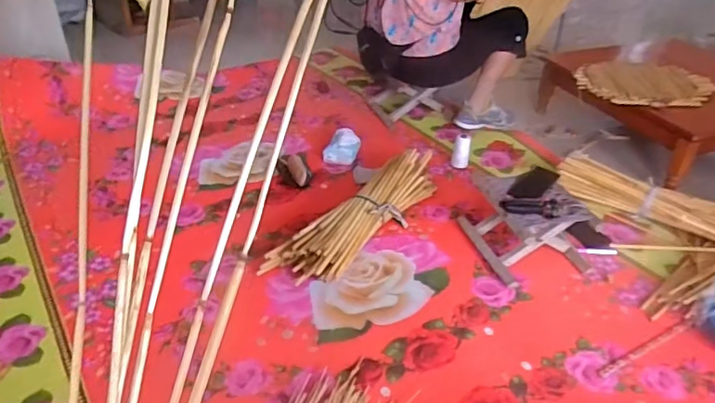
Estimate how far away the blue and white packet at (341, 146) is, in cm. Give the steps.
Endpoints: (322, 150), (359, 150)
Physical size: about 12.4 cm
Apparent size = 359 - 322 = 37 px
Focal length: about 540 px
Distance from the camera = focal length * physical size / apparent size = 540 * 12.4 / 37 = 181.0 cm
